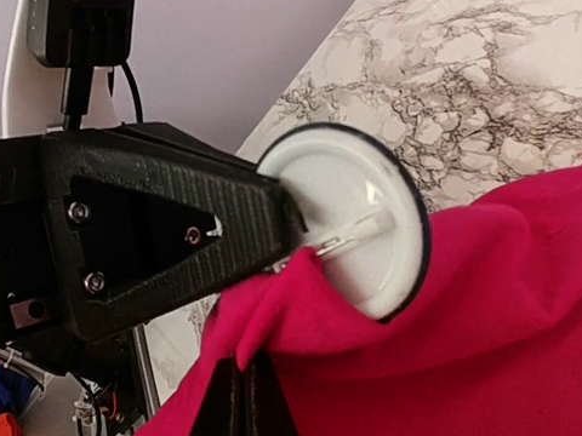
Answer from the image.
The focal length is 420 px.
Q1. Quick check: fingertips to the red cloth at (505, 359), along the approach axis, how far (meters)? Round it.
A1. The forward distance from the fingertips along the tool axis to the red cloth at (505, 359) is 0.03 m.

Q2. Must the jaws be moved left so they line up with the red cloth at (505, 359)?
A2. No

